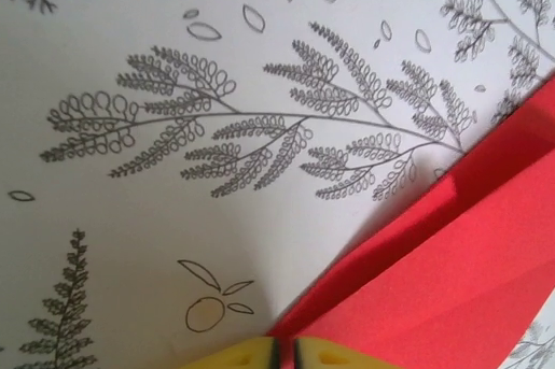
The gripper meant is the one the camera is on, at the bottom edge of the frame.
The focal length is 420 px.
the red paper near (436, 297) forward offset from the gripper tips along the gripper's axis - 32 mm
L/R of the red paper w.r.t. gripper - right
